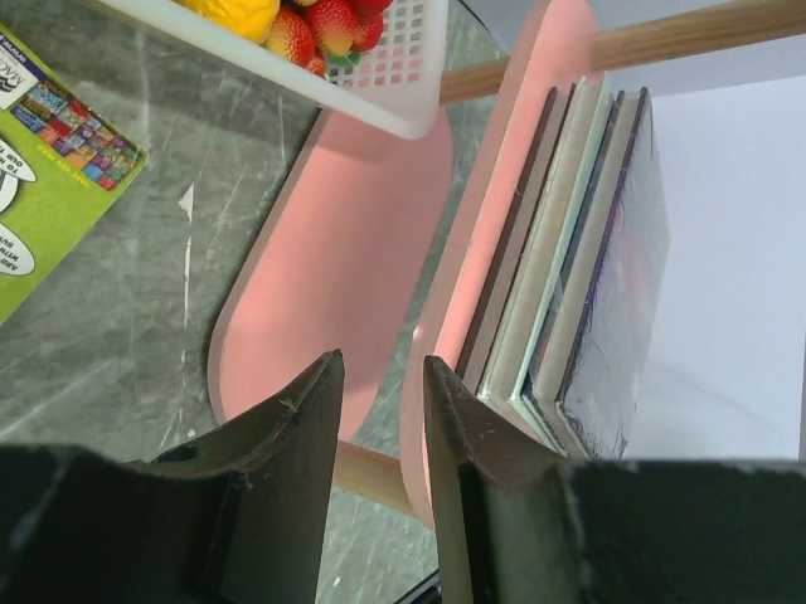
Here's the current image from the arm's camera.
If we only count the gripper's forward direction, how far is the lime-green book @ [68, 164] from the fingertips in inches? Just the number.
4.9
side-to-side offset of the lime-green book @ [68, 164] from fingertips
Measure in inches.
left 6.3
